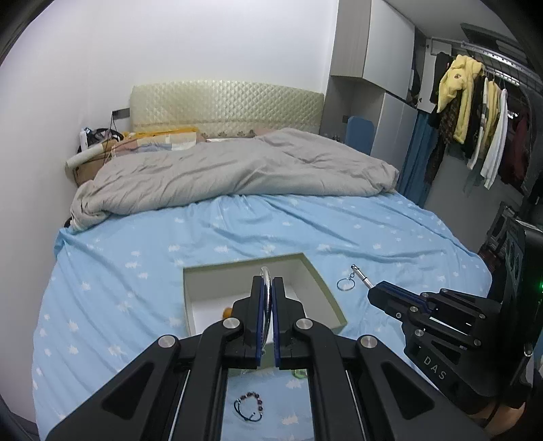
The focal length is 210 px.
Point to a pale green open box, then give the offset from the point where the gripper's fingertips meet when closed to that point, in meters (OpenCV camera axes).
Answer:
[331, 299], offset (0.115, 0.092, 0.217)

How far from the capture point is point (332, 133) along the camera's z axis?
2024mm

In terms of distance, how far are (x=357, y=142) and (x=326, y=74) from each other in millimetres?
806

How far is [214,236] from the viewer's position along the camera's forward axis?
1.950 ft

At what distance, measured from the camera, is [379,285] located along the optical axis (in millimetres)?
164

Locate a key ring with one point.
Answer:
[363, 276]

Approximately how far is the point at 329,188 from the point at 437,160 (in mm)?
1263

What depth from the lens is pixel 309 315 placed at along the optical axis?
16.37 inches

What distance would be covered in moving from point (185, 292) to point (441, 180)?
2751mm

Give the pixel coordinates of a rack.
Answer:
(491, 55)

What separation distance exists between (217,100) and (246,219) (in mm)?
1347

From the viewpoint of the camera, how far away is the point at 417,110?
169.9 cm

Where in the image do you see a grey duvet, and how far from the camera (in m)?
(237, 173), 0.780 m

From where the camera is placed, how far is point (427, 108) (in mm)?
1544

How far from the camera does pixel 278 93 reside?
1596mm

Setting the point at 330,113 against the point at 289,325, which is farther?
the point at 330,113

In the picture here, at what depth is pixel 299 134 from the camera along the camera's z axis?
4.303 feet

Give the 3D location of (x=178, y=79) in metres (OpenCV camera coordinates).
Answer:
(-0.729, -1.231, 1.302)

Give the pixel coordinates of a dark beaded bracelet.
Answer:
[250, 410]

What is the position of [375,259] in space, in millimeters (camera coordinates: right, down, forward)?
(339, 98, 588)

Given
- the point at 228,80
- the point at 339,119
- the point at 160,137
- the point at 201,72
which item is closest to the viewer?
the point at 160,137

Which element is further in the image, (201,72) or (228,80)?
(228,80)
